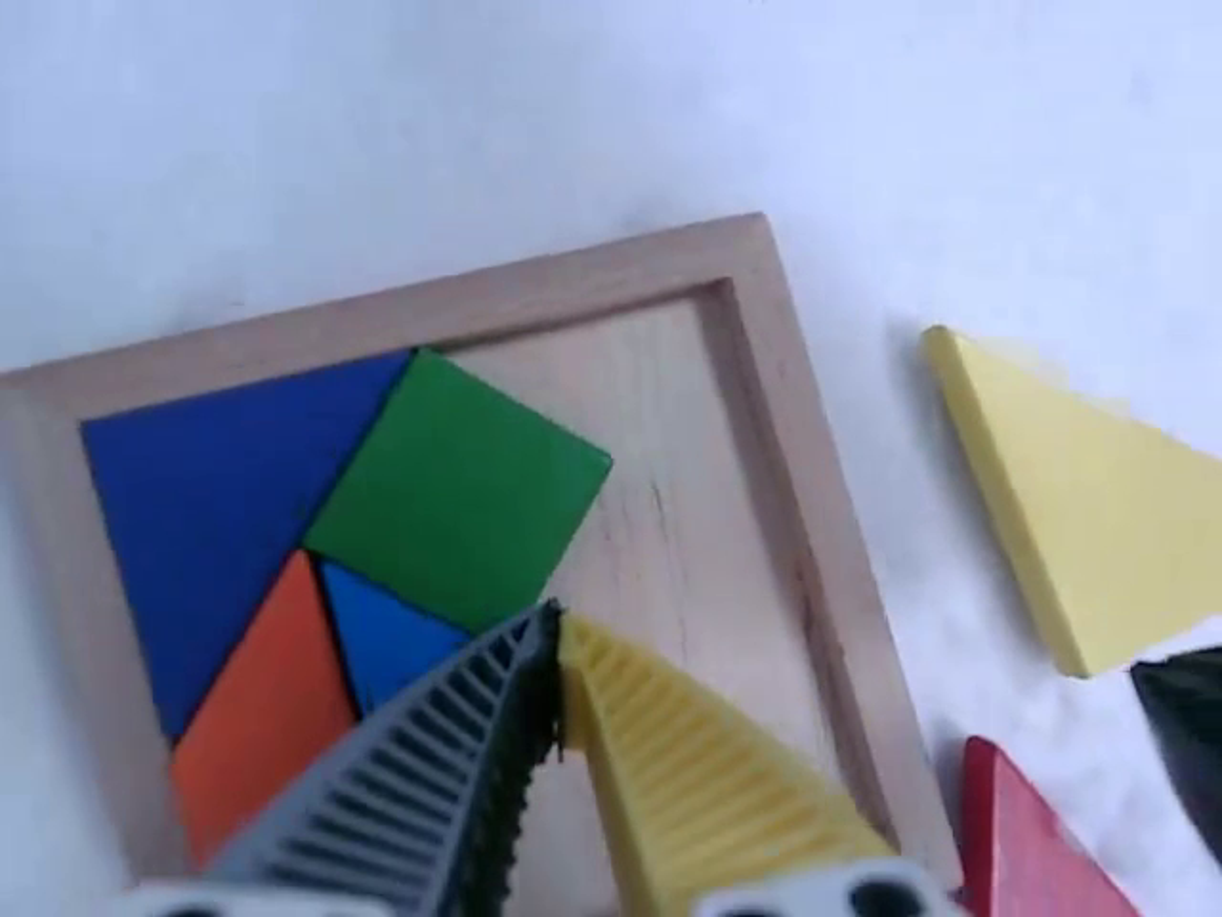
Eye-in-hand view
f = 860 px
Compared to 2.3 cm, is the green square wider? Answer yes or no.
Yes

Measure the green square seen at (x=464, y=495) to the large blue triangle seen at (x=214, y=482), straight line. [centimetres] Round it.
4 cm

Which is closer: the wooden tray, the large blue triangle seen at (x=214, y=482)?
The large blue triangle

